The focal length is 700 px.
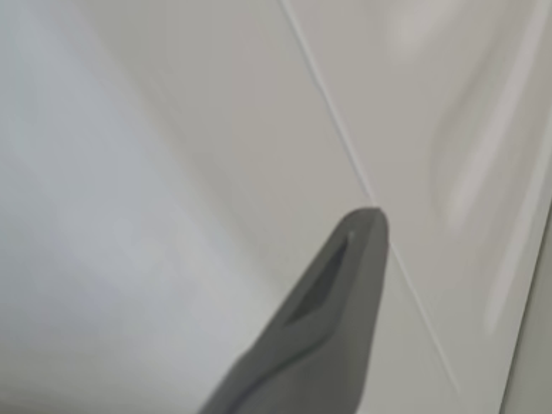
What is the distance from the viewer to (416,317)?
0.27 meters

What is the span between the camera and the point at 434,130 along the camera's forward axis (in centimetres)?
26.2

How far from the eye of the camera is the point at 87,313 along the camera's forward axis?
24.1cm

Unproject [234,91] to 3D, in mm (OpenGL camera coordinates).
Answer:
(-9, 25, -158)

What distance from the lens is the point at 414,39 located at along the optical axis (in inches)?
9.28

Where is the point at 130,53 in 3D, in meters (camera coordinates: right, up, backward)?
(-0.024, 0.027, -0.135)

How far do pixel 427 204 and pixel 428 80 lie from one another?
0.05m

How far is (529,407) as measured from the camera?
1.324 feet

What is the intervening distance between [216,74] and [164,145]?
1.8cm

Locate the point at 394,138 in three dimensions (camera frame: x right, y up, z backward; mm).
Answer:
(37, 22, -231)

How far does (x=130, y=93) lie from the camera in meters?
0.14

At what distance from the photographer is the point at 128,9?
0.13m

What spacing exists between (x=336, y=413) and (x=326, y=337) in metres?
0.01

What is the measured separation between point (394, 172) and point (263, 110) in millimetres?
79

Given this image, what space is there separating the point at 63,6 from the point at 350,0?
0.09 m

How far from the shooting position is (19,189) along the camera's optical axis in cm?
18.3

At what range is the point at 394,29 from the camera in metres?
0.22
